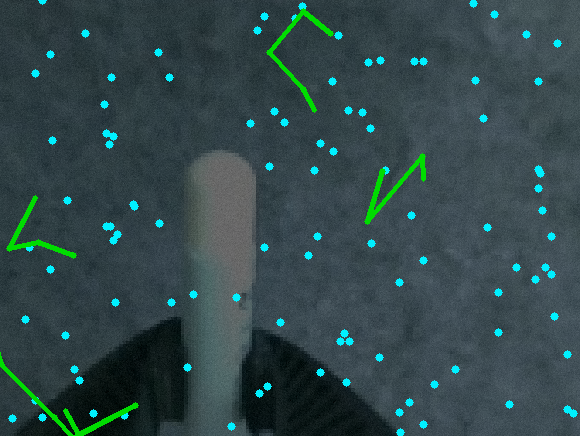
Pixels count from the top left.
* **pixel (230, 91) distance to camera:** 6.1 inches
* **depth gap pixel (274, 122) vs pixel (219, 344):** 1.7 inches
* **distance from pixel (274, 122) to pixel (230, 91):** 0.5 inches
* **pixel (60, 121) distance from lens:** 6.1 inches
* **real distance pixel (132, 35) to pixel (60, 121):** 1.1 inches
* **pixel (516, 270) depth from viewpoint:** 6.6 inches
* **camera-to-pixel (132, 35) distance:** 6.0 inches
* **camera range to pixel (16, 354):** 6.4 inches
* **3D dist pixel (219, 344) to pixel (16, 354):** 3.0 inches
